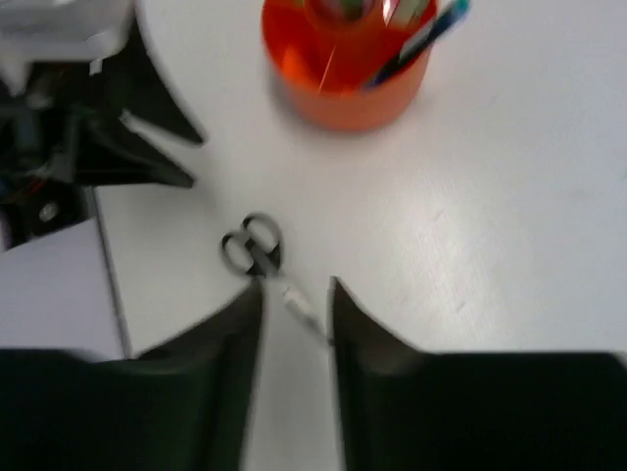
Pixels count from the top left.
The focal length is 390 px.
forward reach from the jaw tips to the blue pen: 0.234 m
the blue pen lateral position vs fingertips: Right: 0.094 m
